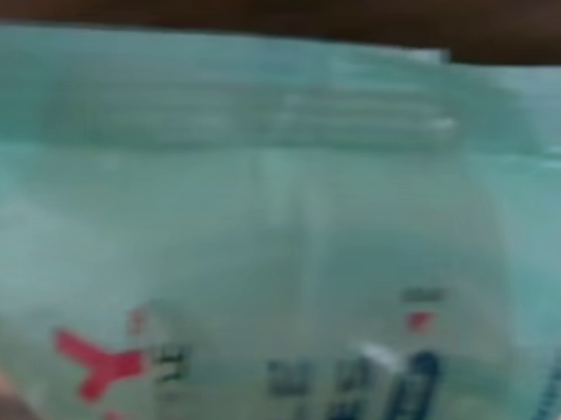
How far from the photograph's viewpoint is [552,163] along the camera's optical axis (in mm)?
71

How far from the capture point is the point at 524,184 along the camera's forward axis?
0.070 meters

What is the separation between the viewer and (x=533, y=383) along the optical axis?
0.213ft

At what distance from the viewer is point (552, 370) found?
0.065 metres

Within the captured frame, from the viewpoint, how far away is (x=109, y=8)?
7.3cm

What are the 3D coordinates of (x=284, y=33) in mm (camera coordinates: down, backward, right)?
(-23, -75, 0)

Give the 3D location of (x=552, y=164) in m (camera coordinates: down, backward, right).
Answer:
(-0.005, -0.071, 0.031)

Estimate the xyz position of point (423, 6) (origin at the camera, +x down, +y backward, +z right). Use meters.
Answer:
(-0.025, -0.075, 0.018)

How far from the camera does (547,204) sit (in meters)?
0.070

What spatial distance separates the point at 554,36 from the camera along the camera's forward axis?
0.078 meters

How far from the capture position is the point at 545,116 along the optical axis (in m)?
0.069

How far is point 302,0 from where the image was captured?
7.4 cm
